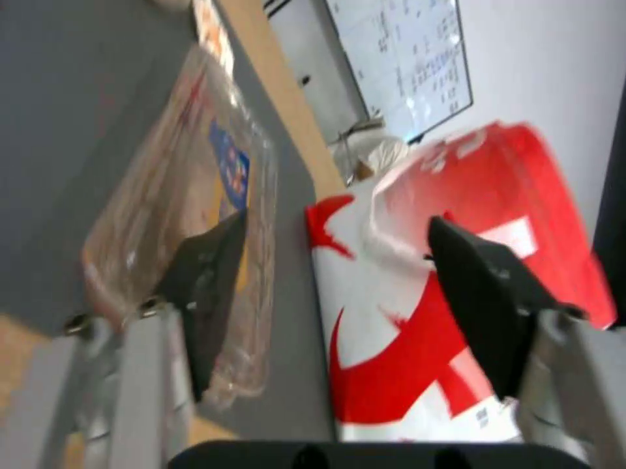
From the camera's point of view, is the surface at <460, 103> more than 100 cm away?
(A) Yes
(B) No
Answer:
A
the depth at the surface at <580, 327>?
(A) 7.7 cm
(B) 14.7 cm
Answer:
A
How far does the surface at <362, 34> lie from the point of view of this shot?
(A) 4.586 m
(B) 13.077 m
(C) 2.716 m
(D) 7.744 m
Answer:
C
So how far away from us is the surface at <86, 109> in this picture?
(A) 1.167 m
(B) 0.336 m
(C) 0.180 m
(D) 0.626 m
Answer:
C
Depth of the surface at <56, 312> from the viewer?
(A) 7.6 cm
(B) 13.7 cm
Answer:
B
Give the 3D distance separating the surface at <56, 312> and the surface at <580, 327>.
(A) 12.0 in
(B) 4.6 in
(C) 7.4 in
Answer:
C
